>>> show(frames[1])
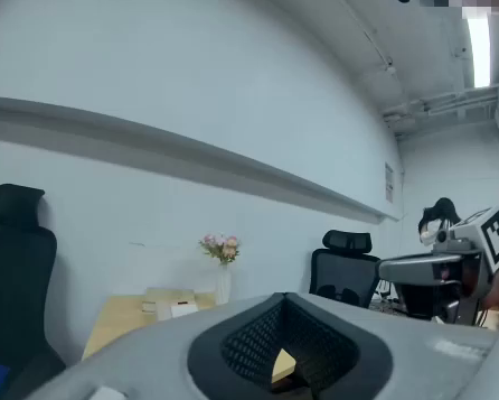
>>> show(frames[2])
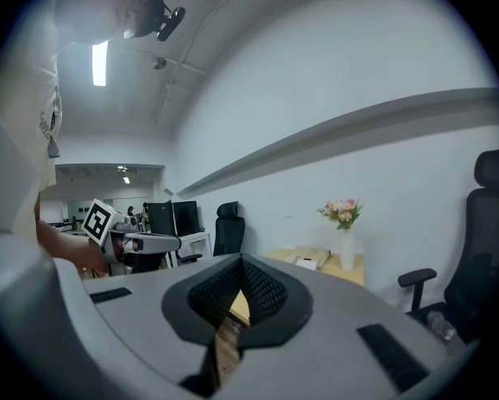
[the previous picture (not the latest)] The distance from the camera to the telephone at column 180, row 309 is 0.6 meters.
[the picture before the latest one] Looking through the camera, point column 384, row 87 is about 1.7 meters away.
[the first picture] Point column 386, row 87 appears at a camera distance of 1.6 meters.
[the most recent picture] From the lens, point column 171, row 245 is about 0.2 meters away.
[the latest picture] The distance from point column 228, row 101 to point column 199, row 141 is 0.7 meters.
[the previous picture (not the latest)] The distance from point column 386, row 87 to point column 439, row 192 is 1.9 meters.
